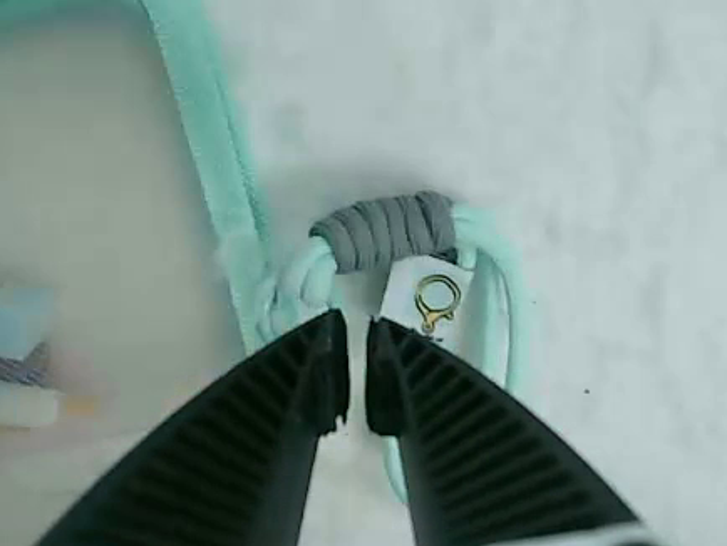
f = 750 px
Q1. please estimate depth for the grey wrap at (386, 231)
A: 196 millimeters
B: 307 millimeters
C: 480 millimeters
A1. A

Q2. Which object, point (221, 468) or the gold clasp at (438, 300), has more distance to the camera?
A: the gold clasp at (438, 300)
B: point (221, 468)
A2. A

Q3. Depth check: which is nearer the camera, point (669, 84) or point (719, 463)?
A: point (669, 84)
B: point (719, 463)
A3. A

